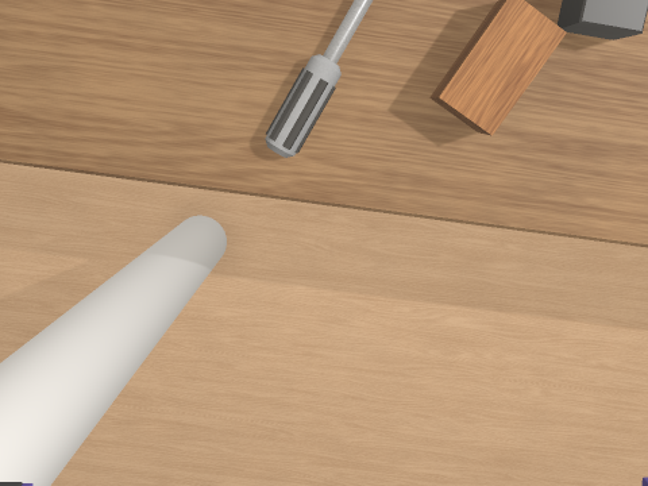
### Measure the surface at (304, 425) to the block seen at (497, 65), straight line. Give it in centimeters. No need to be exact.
103cm

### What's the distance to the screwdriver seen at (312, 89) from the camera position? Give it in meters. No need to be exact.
0.34m

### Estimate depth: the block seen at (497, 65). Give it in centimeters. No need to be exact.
32cm

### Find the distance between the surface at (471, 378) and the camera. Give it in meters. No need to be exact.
1.22m

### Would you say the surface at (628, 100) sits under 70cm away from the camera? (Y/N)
Y

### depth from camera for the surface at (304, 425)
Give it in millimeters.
1245mm

